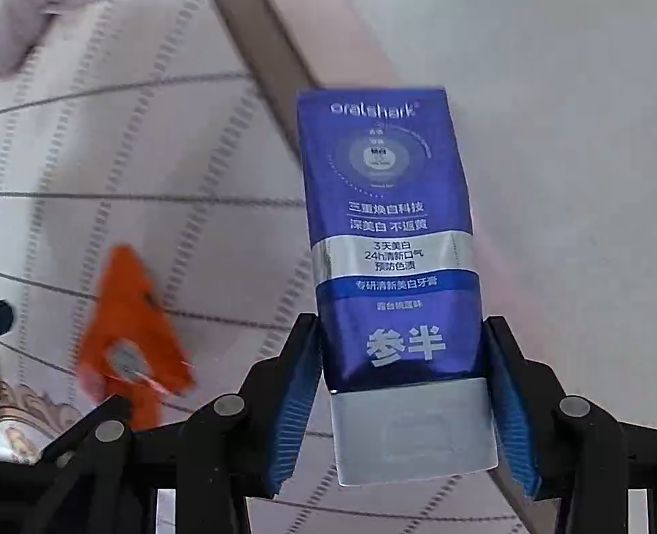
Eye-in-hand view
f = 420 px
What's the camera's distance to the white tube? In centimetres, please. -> No white tube visible.
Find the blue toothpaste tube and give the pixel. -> [390, 233]
